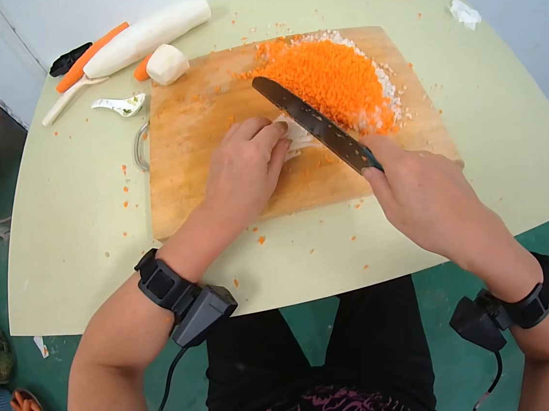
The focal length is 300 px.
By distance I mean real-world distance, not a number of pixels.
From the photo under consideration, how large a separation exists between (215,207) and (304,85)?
0.19m

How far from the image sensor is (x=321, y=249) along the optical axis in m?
0.31

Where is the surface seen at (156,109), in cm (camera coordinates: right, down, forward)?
(-16.3, -13.6, 38.3)

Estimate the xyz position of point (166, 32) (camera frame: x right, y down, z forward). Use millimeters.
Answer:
(-180, -294, 421)

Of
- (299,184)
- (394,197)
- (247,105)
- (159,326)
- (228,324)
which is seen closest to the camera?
(394,197)

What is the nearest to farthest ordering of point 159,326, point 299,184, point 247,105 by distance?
point 159,326
point 299,184
point 247,105

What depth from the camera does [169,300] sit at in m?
0.26

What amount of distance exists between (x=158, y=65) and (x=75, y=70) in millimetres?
248

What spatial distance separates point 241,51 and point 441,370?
1.17 meters

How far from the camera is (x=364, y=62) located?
338 mm

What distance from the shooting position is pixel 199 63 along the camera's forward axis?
408 millimetres

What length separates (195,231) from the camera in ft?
0.89

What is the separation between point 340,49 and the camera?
1.143ft

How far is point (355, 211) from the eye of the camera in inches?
12.74

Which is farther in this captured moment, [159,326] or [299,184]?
[299,184]

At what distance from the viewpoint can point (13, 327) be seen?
29.9 cm

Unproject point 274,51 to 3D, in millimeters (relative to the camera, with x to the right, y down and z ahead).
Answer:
(1, -215, 381)

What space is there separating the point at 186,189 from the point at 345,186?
17.8cm

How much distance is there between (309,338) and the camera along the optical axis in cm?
91.5

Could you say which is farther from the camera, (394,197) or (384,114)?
(384,114)

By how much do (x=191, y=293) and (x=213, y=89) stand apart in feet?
0.89

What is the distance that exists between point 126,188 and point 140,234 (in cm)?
7.0

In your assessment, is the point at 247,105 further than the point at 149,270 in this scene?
Yes
